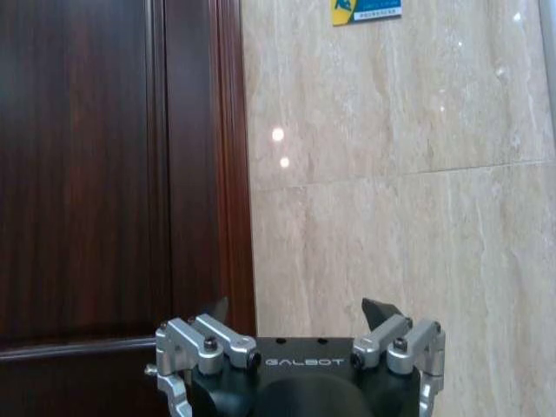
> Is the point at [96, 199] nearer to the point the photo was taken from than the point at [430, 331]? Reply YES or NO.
NO
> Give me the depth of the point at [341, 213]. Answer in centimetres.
roughly 46.5cm
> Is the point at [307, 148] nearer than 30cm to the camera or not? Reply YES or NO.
NO
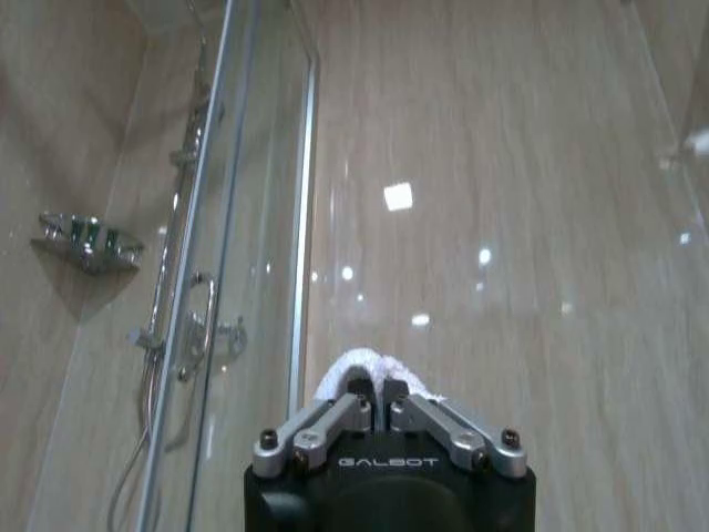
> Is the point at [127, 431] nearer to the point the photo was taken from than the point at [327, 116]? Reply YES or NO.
YES
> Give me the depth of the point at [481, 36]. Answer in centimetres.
roughly 123.2cm
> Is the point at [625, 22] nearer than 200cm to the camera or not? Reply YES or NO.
YES
